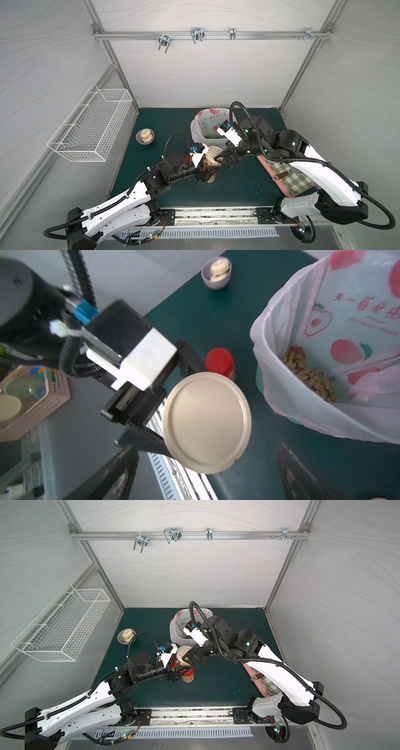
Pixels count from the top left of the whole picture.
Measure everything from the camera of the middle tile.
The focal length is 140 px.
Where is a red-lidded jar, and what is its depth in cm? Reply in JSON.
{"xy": [219, 362], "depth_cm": 34.3}
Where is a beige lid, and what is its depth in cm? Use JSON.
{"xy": [206, 421], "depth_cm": 11.8}
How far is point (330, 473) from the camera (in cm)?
33.2
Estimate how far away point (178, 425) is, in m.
0.12
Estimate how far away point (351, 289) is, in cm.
23.0
